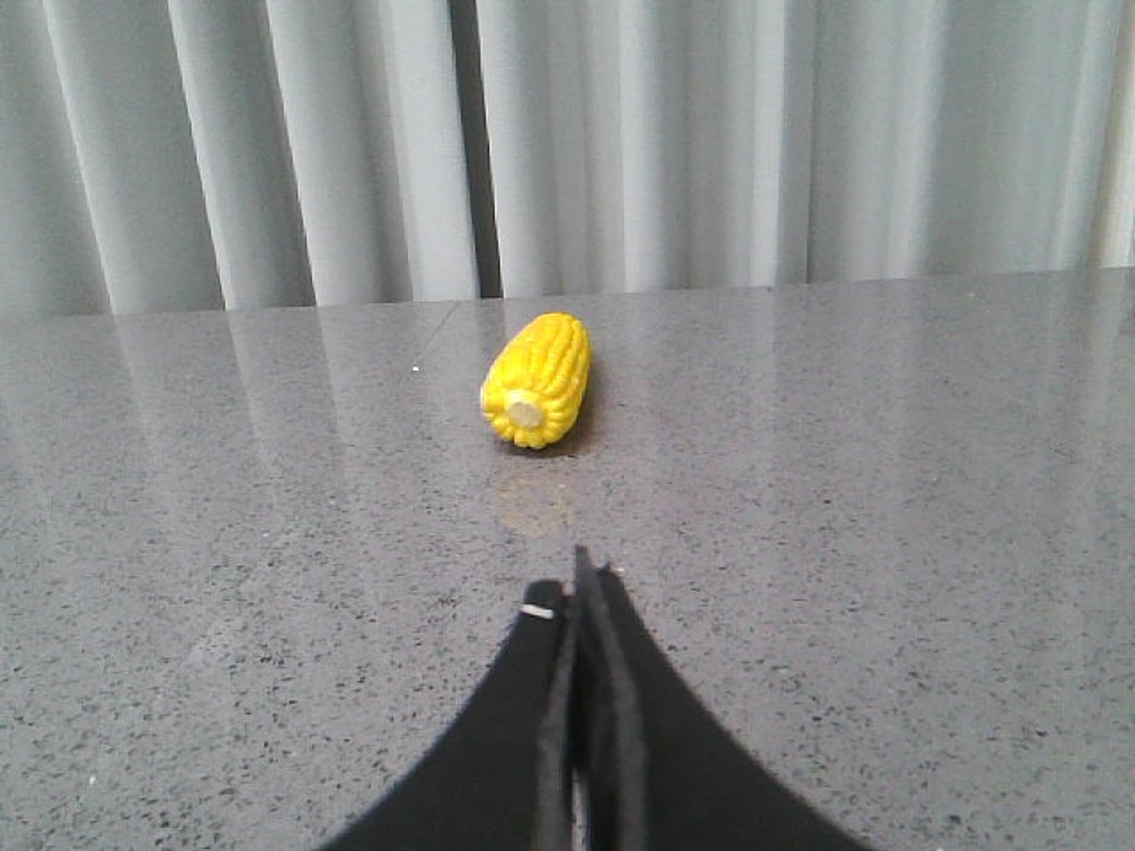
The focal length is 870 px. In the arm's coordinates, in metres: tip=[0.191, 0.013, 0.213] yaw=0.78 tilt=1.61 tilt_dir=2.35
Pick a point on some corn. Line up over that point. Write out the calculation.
Corn: pixel (534, 380)
Where the gripper would land: below the picture
Gap right in the picture ~ -0.026 m
Gap up in the picture ~ 0.315 m
Picture right, in the arm's axes = (cos(yaw), sin(yaw)) = (cos(0.78), sin(0.78)) = (0.711, 0.703)
Picture up, in the arm's axes = (-sin(yaw), cos(yaw)) = (-0.703, 0.711)
Move = gap right * picture right + gap up * picture up = -0.026 * (0.711, 0.703) + 0.315 * (-0.703, 0.711) = (-0.240, 0.206) m
Goal = tip + move = (0.191, 0.013) + (-0.240, 0.206) = (-0.049, 0.219) m
Length of the move = sqrt((-0.240)**2 + 0.206**2) = 0.316 m
Lined up before the move (within 0.02 m)? 0.316 >= 0.02, so no
